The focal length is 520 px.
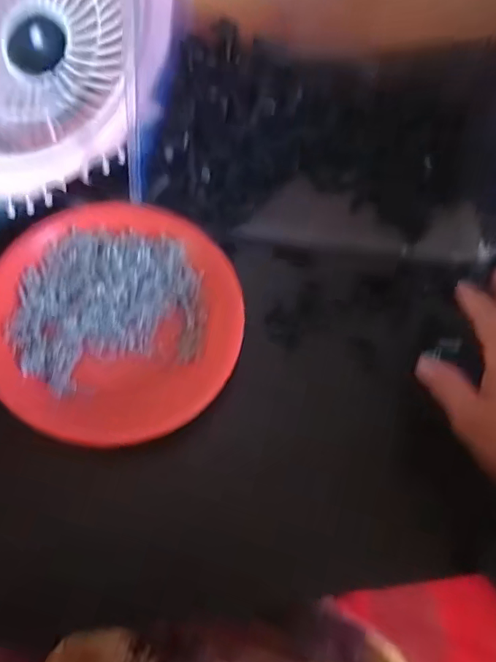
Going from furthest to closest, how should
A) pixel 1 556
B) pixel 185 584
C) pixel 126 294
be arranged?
pixel 1 556 > pixel 126 294 > pixel 185 584

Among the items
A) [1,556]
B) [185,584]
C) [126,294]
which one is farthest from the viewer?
[1,556]

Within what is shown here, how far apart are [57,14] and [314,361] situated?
0.303 meters

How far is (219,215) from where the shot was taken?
44.3cm

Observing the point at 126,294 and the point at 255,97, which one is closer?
the point at 126,294

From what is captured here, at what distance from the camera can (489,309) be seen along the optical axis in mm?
381

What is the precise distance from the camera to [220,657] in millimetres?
320

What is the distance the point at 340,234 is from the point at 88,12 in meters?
0.259

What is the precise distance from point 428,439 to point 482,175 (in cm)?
23.7

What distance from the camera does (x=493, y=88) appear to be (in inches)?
19.09

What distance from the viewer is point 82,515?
51.9 cm

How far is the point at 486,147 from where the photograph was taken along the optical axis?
0.486m

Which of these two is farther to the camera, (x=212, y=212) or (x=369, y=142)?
(x=369, y=142)

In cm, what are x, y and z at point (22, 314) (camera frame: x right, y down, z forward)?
(-17.8, -1.2, 38.5)

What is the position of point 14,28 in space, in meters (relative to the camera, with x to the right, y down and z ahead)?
(-0.148, -0.190, 0.319)

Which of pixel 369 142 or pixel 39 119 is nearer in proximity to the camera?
pixel 39 119

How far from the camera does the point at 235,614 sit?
0.360m

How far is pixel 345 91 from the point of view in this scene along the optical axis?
50.1 centimetres

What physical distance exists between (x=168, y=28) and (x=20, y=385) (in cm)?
29.6

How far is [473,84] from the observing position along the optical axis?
0.489 m

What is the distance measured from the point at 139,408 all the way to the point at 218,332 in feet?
0.278

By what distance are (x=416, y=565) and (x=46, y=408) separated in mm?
282

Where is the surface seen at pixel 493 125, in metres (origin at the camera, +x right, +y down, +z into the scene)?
(0.201, -0.171, 0.485)
